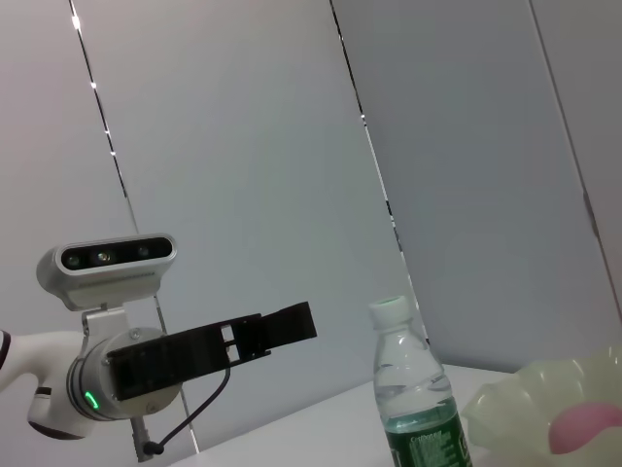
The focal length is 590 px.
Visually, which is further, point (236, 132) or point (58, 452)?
point (236, 132)

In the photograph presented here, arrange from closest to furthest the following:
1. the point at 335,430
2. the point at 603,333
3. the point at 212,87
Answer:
1. the point at 603,333
2. the point at 335,430
3. the point at 212,87

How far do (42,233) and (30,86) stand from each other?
0.661 ft

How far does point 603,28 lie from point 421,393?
1.246ft

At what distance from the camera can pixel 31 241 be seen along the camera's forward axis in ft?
2.593

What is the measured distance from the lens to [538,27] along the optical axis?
0.618 metres

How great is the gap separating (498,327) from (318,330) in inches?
10.78

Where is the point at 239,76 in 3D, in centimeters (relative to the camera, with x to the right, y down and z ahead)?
(-12.1, -24.5, 91.6)

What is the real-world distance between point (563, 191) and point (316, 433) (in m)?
0.425

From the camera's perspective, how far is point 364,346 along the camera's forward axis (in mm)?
951

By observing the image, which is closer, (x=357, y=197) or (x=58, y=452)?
(x=58, y=452)

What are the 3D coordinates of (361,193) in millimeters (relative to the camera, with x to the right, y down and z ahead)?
(72, -69, 973)

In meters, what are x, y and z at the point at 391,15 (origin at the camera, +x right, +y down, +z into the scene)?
(0.104, -0.312, 0.842)

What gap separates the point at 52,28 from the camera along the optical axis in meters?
0.827

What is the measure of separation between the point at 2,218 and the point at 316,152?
0.459 m

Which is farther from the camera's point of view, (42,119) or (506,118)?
(42,119)

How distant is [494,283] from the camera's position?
792mm

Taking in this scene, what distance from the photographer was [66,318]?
79.8cm

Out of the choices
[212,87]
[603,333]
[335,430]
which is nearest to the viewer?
[603,333]

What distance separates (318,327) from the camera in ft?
3.042

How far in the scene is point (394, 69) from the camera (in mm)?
872

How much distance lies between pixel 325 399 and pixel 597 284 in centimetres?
44.8

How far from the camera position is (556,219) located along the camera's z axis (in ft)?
2.183
